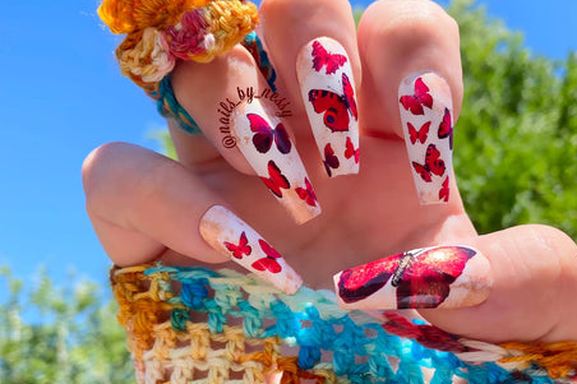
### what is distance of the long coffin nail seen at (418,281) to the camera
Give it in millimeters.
The camera is 154 millimeters from the long coffin nail seen at (418,281).

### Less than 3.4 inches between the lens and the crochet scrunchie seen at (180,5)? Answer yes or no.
No

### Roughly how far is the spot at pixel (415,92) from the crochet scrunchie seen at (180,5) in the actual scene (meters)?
Straight line: 0.053 meters.

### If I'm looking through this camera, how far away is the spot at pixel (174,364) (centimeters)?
About 18.5 centimeters.

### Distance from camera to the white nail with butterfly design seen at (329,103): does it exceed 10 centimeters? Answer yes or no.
Yes

